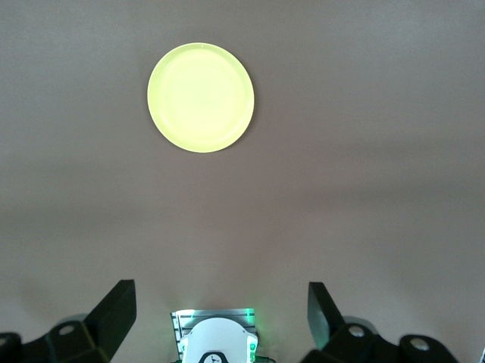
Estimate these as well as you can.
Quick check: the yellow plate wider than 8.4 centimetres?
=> yes
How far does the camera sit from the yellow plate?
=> about 51.9 centimetres
